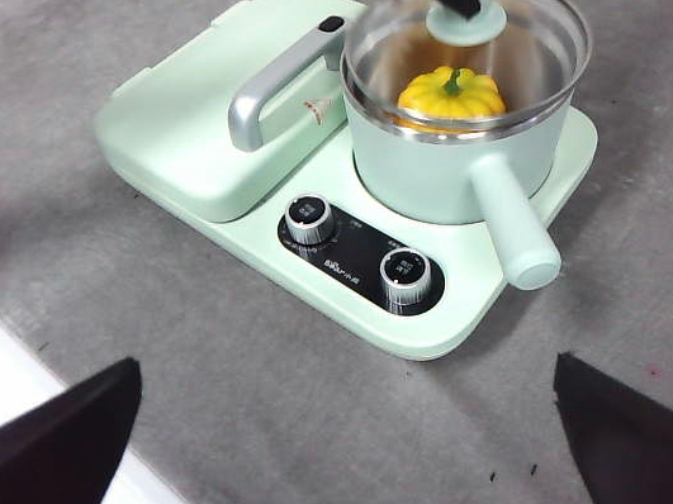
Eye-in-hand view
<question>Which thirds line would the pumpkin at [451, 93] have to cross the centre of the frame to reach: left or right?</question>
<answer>Left.</answer>
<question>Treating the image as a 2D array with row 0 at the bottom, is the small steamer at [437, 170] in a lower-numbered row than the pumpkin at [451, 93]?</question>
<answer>Yes.</answer>
